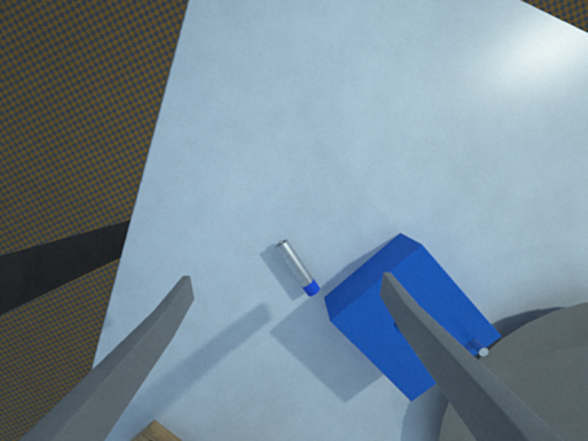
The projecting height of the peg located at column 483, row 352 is 0.8 centimeters.
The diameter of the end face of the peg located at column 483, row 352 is 0.6 centimeters.
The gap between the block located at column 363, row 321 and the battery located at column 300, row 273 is 1.0 centimeters.
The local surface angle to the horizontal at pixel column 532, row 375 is 0°.
